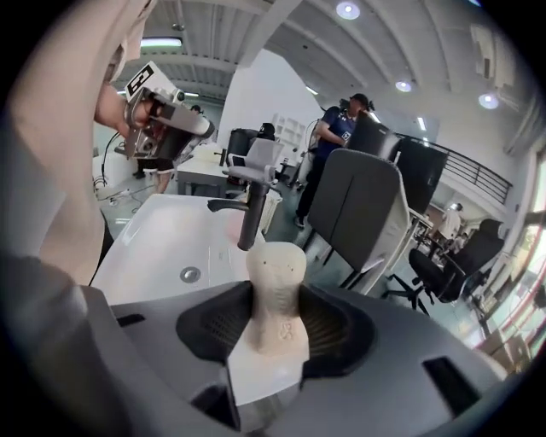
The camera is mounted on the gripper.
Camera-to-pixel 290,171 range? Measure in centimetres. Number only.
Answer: 209.8
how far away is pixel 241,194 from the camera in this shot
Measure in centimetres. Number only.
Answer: 159.6
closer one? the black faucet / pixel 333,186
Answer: black faucet
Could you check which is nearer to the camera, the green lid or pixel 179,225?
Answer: can't see any green lid
